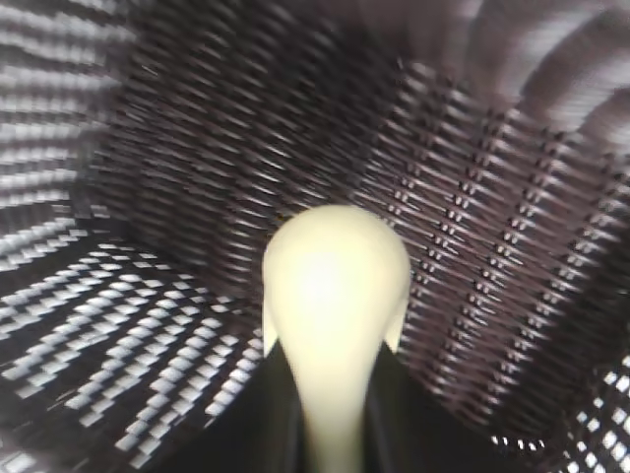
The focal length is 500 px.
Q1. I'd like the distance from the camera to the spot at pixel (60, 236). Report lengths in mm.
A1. It's roughly 206 mm from the lens.

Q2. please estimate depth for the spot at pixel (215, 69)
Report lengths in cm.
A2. 19.0 cm.

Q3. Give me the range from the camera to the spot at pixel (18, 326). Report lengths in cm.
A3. About 17.5 cm from the camera.

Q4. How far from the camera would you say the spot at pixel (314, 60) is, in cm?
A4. About 18.4 cm.

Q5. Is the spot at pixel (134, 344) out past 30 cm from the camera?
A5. no

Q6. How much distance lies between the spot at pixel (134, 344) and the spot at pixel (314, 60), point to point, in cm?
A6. Around 12.3 cm, point to point.

